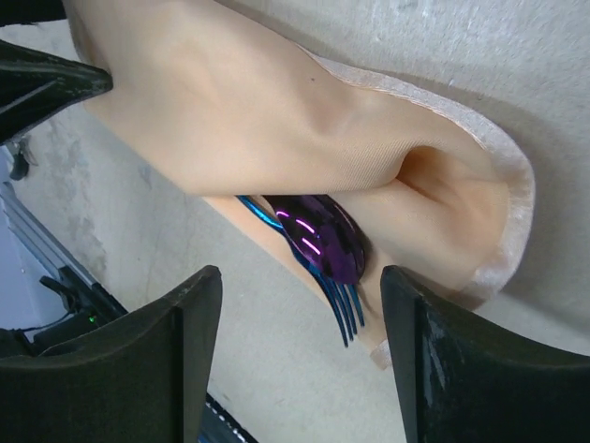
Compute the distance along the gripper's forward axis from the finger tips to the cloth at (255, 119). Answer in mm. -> 53 mm
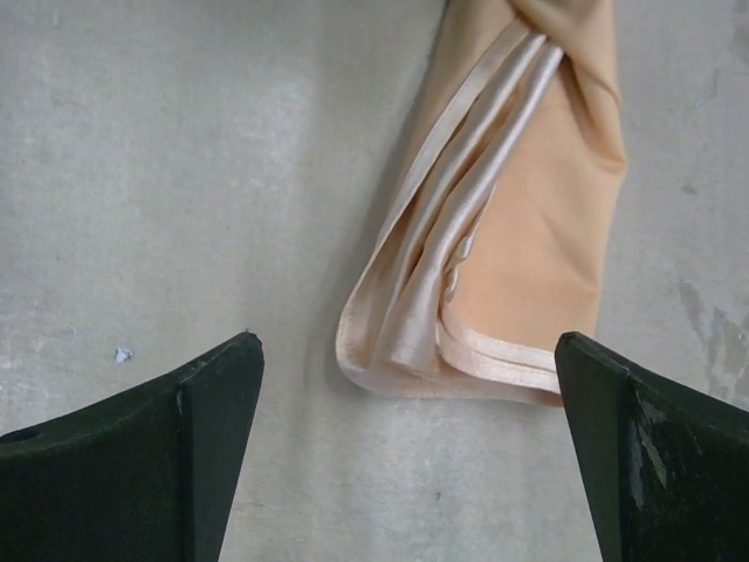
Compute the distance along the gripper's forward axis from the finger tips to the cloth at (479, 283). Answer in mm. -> 63 mm
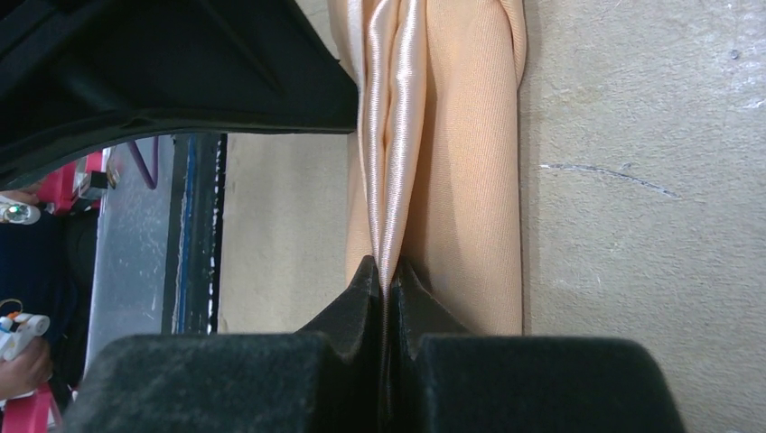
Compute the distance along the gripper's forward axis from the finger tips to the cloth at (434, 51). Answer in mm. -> 50 mm
